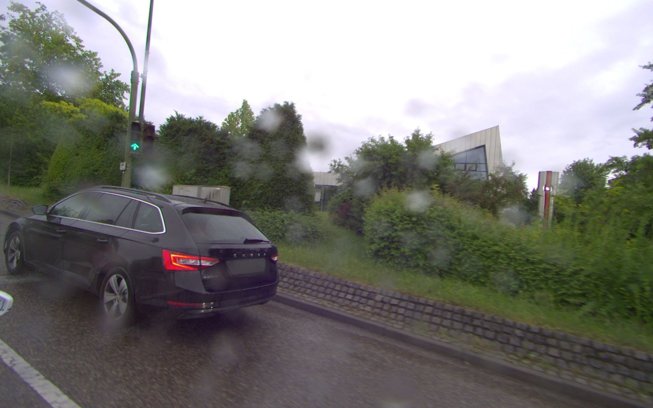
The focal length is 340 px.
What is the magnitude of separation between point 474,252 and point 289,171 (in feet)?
17.8

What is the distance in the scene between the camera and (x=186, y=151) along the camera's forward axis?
36.9 feet

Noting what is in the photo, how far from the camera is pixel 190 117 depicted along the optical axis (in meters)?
11.6

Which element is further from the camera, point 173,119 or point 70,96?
point 70,96

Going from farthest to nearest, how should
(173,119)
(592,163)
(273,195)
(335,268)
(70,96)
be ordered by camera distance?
(592,163) > (70,96) > (173,119) > (273,195) > (335,268)

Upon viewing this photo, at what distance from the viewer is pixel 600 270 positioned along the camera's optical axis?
5.29 meters

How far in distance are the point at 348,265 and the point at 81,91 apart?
3248 centimetres

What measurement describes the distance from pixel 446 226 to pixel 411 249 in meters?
0.87

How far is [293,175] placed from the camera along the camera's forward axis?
974 centimetres

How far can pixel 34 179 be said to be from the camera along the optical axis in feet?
58.5

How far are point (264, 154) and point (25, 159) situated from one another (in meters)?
16.1

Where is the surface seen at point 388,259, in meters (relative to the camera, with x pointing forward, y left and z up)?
(7.23, -1.30, -0.97)

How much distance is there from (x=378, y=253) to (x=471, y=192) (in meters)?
4.57

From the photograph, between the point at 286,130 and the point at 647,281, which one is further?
the point at 286,130

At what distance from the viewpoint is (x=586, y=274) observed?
5233 mm

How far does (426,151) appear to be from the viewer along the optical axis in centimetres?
1140

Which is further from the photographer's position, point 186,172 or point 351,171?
point 351,171

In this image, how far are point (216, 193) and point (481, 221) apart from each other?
7053mm

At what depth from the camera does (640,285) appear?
505 cm

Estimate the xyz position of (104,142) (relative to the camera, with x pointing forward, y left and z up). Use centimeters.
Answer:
(1299, 866, 264)

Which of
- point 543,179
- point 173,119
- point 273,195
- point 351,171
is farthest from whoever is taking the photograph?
point 543,179

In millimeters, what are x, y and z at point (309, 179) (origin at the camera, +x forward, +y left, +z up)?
(10109, 550, 986)

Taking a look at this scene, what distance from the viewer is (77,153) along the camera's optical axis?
522 inches
